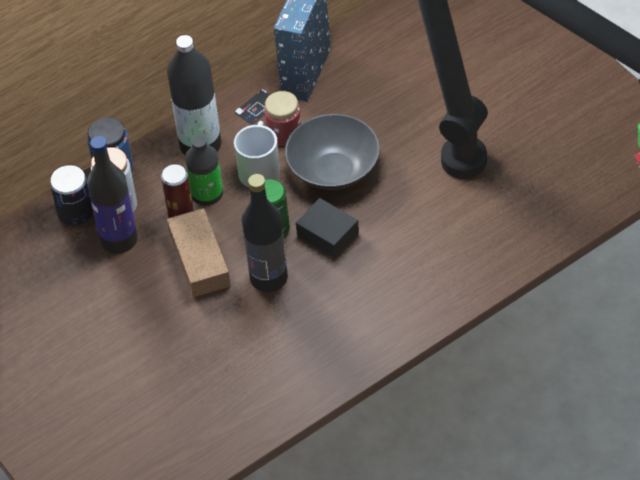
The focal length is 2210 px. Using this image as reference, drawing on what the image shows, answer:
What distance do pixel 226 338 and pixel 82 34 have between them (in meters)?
0.902

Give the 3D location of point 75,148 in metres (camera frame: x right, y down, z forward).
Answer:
(-0.559, -0.209, 5.063)

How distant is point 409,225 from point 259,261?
1.126 ft

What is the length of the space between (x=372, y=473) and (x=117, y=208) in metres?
0.993

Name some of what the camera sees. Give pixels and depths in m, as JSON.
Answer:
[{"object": "bottle", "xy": [203, 172], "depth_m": 4.411}, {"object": "can", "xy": [71, 195], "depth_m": 4.400}]

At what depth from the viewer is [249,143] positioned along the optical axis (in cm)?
452.2

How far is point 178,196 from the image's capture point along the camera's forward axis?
439.1cm

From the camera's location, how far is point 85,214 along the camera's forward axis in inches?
175.72

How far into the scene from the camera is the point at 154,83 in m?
5.089

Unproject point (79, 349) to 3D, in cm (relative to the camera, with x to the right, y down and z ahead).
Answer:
(-46.6, 21.2, 429.2)

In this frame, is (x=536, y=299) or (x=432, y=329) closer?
(x=432, y=329)

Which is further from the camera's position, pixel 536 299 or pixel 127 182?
pixel 536 299

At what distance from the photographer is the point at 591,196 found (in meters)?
4.451

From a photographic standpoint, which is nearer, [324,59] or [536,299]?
[324,59]

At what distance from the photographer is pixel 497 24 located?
15.598 feet

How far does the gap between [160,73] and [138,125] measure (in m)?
0.147

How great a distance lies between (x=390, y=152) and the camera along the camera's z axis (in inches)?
179.21

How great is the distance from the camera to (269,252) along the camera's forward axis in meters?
4.252
